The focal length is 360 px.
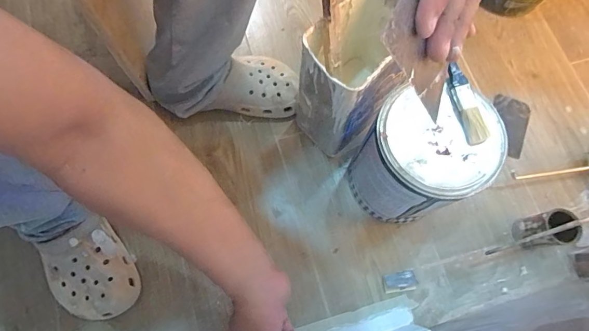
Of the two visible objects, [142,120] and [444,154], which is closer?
[142,120]

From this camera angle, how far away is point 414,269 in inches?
23.78

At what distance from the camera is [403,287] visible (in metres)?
0.58

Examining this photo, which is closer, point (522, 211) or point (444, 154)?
point (444, 154)

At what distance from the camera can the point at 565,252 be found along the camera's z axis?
62.3cm

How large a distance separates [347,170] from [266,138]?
0.16 meters

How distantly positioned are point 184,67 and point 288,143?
8.65 inches

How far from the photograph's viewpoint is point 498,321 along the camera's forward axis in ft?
1.60

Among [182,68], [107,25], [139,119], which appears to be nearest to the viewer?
[139,119]

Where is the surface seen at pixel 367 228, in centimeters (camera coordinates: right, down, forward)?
(12.5, 10.7, 61.7)

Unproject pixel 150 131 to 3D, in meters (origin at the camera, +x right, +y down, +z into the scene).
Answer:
(-0.128, -0.030, 0.323)

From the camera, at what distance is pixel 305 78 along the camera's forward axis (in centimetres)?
49.6

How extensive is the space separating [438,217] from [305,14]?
479 millimetres

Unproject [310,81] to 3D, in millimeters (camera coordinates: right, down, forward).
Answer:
(22, -113, 486)

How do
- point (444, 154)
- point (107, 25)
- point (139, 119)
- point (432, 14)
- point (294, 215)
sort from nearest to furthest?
point (432, 14) < point (139, 119) < point (444, 154) < point (107, 25) < point (294, 215)

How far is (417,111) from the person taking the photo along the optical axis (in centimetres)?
45.8

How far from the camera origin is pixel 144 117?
0.32 metres

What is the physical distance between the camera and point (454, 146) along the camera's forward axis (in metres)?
0.45

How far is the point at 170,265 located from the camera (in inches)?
23.11

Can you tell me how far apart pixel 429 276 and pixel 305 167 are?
27.9 centimetres

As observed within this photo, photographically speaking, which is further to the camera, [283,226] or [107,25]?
[283,226]

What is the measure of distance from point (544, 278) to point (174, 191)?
2.016 feet

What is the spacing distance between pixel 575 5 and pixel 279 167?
0.73m
